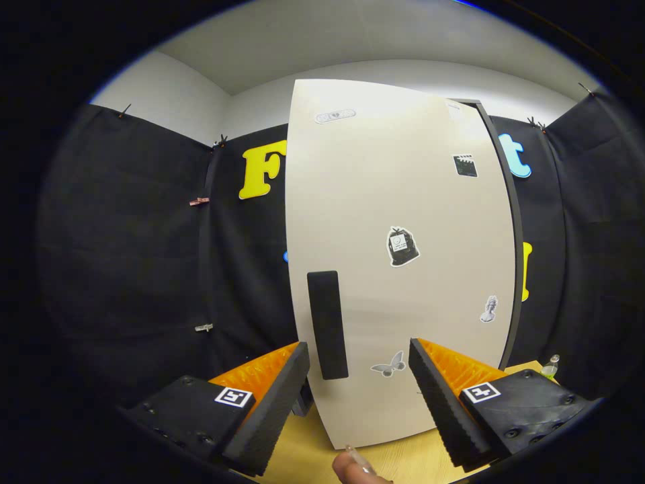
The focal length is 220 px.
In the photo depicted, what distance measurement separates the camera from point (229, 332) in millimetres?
883

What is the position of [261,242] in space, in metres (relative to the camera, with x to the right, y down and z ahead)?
(-0.257, 0.000, 0.894)

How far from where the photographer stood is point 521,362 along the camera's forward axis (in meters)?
0.56

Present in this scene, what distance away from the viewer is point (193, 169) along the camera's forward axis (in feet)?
3.03

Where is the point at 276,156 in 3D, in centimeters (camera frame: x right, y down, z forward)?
(-21.5, -42.8, 89.8)

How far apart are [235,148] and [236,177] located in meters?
0.21

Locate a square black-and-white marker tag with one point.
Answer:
[234,396]

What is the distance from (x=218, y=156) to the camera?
1.00 meters

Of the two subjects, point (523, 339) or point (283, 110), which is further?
point (283, 110)

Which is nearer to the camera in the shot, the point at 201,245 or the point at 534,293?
the point at 534,293

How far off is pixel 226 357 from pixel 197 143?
1.23 metres

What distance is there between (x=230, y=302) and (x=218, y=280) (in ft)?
0.42

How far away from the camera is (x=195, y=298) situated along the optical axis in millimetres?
854

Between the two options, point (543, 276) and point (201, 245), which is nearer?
point (543, 276)

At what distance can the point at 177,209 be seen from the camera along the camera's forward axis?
84.2 cm

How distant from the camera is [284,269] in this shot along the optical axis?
85.4cm

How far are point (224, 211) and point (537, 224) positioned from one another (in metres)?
1.40

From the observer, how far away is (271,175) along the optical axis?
898 millimetres
